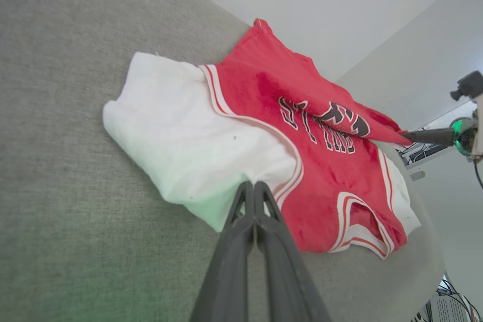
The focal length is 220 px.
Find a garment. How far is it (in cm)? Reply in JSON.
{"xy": [344, 202], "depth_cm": 22.6}
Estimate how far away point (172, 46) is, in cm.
19.1
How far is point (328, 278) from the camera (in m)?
0.192
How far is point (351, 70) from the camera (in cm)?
81.0
